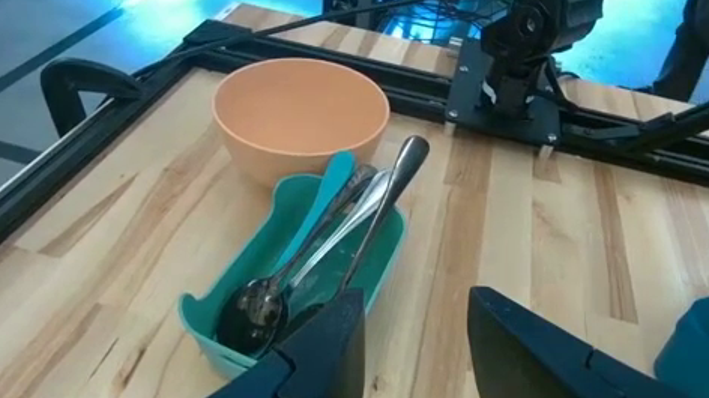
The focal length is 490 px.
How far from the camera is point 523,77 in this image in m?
0.495

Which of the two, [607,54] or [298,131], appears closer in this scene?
[298,131]

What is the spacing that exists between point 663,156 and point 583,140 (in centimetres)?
8.9

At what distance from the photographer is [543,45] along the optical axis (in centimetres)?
45.0

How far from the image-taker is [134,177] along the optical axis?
44.5cm

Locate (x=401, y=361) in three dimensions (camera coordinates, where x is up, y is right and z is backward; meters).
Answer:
(-0.113, 0.033, -0.332)

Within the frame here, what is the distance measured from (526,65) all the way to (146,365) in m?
0.427

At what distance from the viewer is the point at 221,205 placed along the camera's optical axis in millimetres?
429

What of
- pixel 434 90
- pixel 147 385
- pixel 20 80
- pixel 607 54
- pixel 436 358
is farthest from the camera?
pixel 607 54

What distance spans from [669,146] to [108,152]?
0.587 m

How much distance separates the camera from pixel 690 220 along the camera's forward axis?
46.8 cm

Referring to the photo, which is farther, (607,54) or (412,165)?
(607,54)

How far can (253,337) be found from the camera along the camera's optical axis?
321mm

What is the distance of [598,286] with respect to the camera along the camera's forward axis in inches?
15.58

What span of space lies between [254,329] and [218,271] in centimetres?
7.4

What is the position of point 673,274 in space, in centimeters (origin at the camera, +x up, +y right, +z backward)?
(-6.6, 28.4, -41.2)

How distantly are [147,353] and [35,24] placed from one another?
2737mm

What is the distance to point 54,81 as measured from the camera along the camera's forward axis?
49.8 cm

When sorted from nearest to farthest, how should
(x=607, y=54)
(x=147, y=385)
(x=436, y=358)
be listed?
(x=147, y=385) < (x=436, y=358) < (x=607, y=54)

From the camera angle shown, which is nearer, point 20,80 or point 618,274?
point 618,274

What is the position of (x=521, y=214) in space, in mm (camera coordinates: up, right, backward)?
(-14, 159, -453)

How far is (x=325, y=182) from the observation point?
0.364 metres

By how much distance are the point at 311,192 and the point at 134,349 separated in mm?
163
